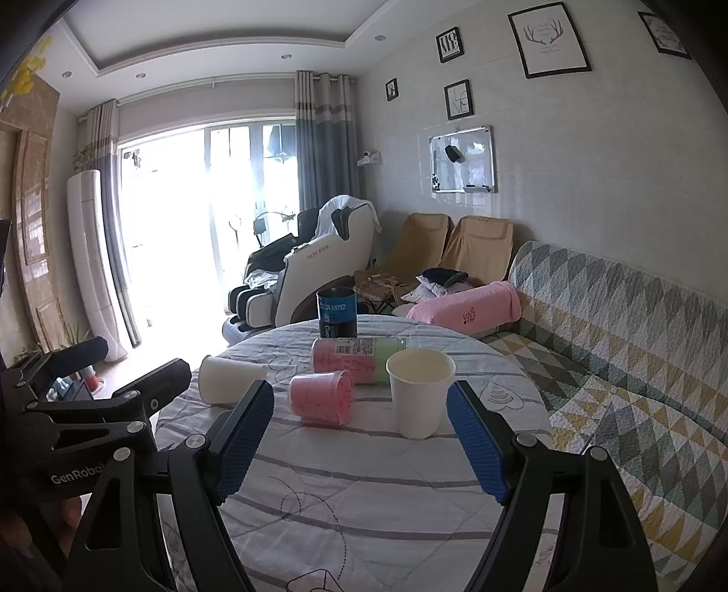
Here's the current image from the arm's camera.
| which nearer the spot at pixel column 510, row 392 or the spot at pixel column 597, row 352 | spot at pixel column 510, row 392 |
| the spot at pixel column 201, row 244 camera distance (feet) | 8.2 |
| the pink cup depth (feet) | 1.0 |
